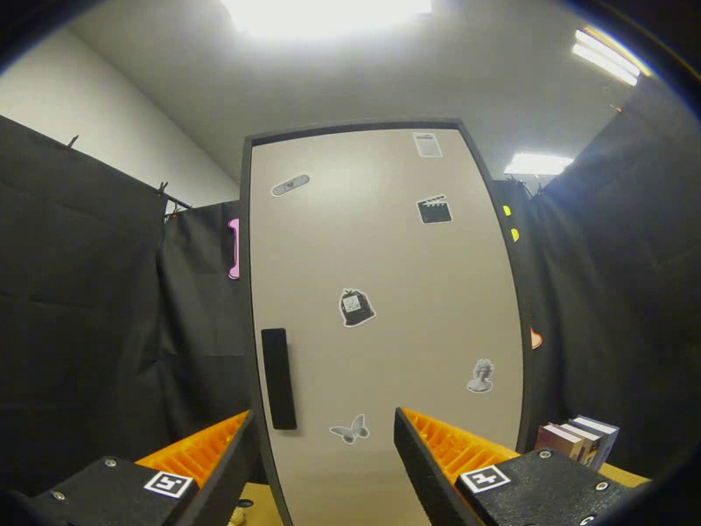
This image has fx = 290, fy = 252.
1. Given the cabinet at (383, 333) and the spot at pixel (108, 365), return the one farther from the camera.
spot at pixel (108, 365)
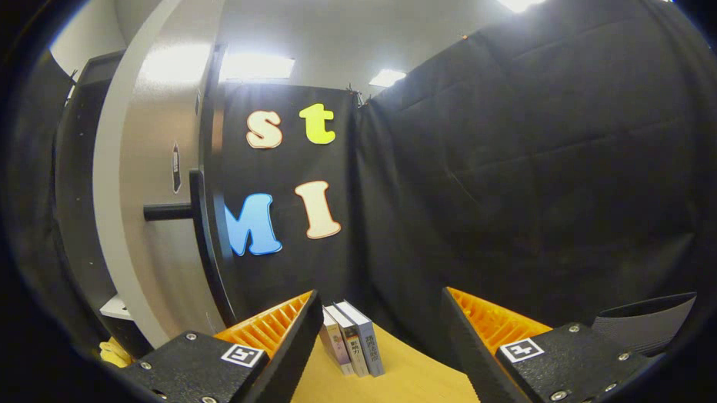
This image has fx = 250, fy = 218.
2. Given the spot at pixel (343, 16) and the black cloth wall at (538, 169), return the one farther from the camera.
spot at pixel (343, 16)
